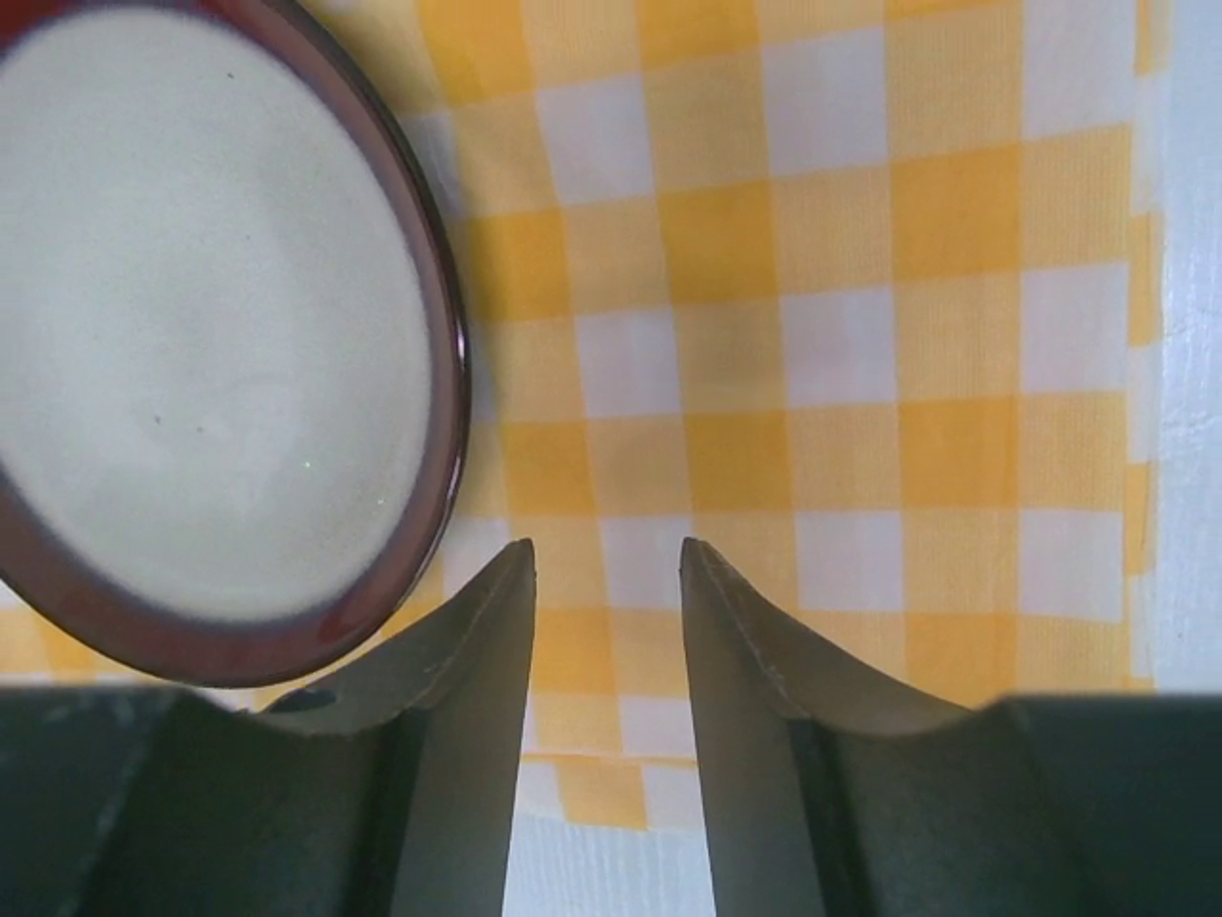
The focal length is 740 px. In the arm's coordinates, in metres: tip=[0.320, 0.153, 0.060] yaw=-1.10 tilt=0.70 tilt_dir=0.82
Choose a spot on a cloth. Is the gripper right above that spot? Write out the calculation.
Cloth: pixel (808, 262)
Where the gripper would land: (661, 497)
Error right in the image: about 0.034 m
Error up in the image: about 0.058 m
Image right, in the arm's axes = (cos(yaw), sin(yaw)) = (cos(-1.10), sin(-1.10)) = (0.454, -0.891)
Image up, in the arm's axes = (-sin(yaw), cos(yaw)) = (0.891, 0.454)
Move = error right * image right + error up * image up = 0.034 * (0.454, -0.891) + 0.058 * (0.891, 0.454) = (0.067, -0.004) m
New position = tip + move = (0.320, 0.153) + (0.067, -0.004) = (0.387, 0.149) m
Length of the move = sqrt(0.067^2 + (-0.004)^2) = 0.067 m
Lined up (within 0.02 m)? 0.067 >= 0.02, so no
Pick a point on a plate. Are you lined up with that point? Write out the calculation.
Plate: pixel (235, 381)
Where the gripper would land: (661, 497)
Error right in the image: about -0.126 m
Error up in the image: about 0.027 m
Image right, in the arm's axes = (cos(yaw), sin(yaw)) = (cos(-1.10), sin(-1.10)) = (0.454, -0.891)
Image up, in the arm's axes = (-sin(yaw), cos(yaw)) = (0.891, 0.454)
Move = error right * image right + error up * image up = -0.126 * (0.454, -0.891) + 0.027 * (0.891, 0.454) = (-0.033, 0.125) m
New position = tip + move = (0.320, 0.153) + (-0.033, 0.125) = (0.287, 0.278) m
Length of the move = sqrt((-0.033)^2 + 0.125^2) = 0.129 m
Lined up (within 0.02 m)? 0.129 >= 0.02, so no
